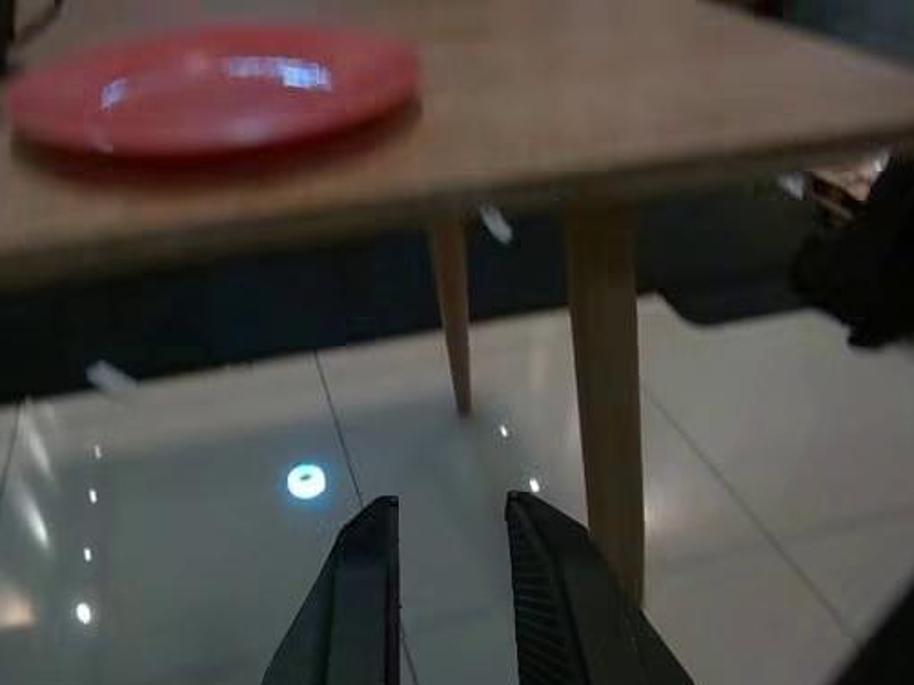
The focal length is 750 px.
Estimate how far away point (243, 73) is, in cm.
44.6
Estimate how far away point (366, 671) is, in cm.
7.4
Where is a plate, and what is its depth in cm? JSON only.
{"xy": [206, 92], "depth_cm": 41.9}
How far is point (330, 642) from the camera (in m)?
0.076
